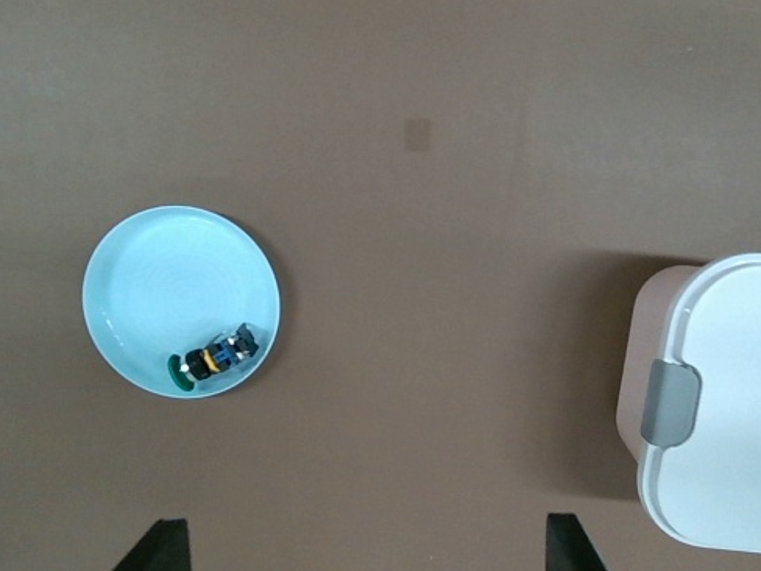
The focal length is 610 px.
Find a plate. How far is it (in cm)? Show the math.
Location: (170, 275)
Edge pixels: (83, 302), (279, 302)
Size in the image = 279 - 83 = 196 px
Physical size ~ 18.7 cm
Distance = focal length * physical size / size in the image = 610 * 18.7 / 196 = 58.2 cm
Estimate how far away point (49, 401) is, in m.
0.599
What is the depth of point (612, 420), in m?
0.615
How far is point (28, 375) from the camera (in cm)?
59.3
